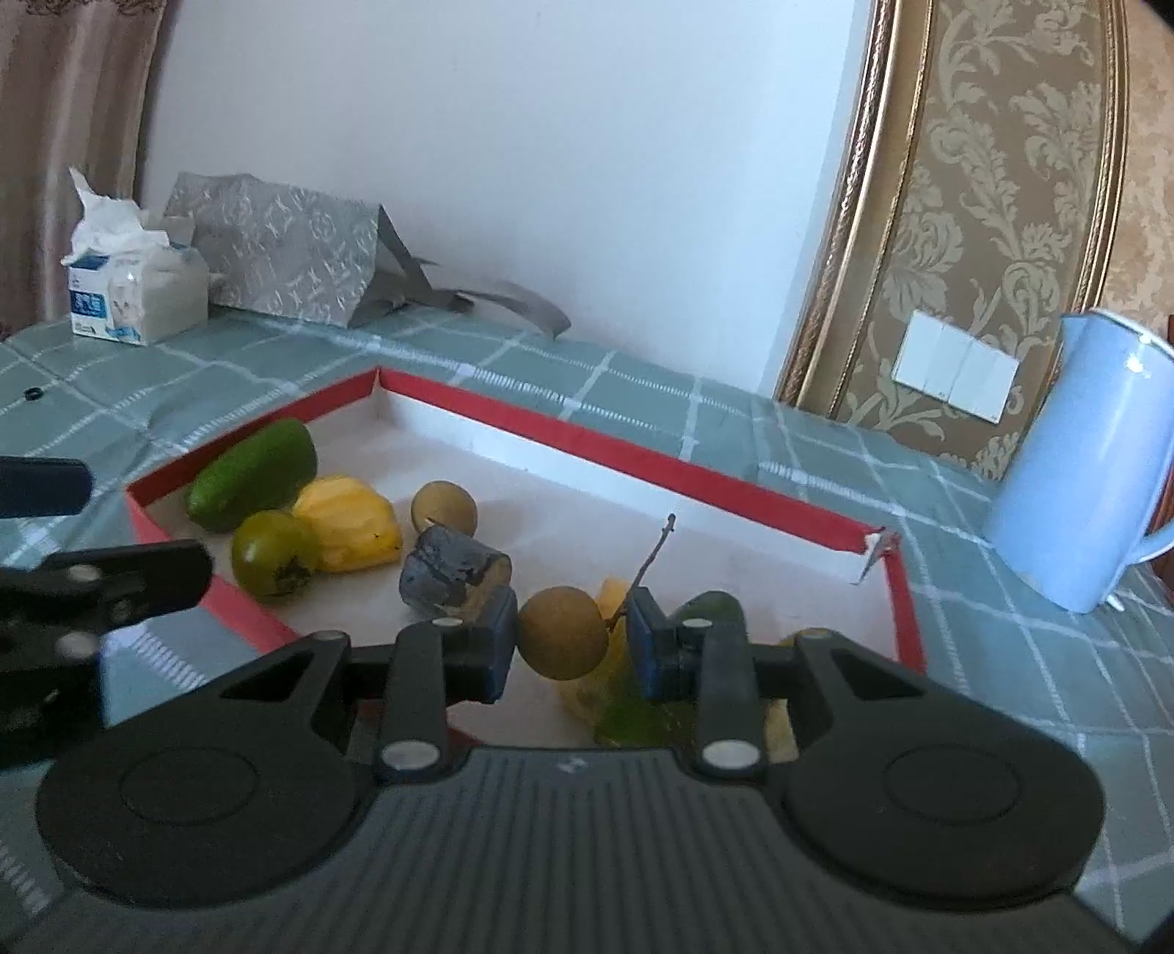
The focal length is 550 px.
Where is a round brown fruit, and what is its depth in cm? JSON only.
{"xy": [560, 621], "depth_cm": 12.7}
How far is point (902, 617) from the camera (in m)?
0.21
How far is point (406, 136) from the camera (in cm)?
65.8
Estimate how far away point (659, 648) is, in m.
0.10
